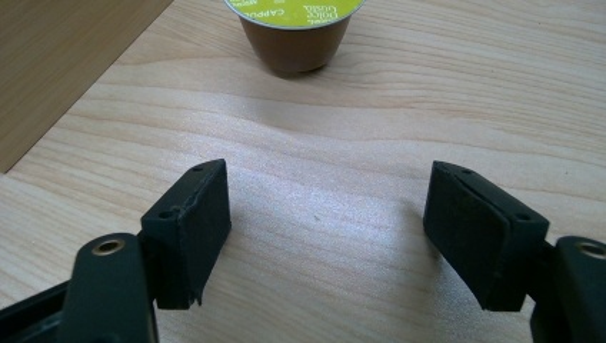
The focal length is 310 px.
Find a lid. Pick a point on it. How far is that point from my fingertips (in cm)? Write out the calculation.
Where the fingertips would meet: pixel (327, 189), depth ≈ 11.2 cm
Lid: pixel (295, 15), depth ≈ 10.2 cm
Ahead = object depth - fingertip depth = 10.2 - 11.2 = -1.0 cm
Right of the fingertips ≈ -1.1 cm
Down from the fingertips ≈ -5.8 cm
Distance = √(ahead² + right² + down²) = √((-1.0)² + (-1.1)² + (-5.8)²) = 6.0 cm
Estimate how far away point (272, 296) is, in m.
0.094
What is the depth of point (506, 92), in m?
0.134
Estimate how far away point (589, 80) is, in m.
0.137
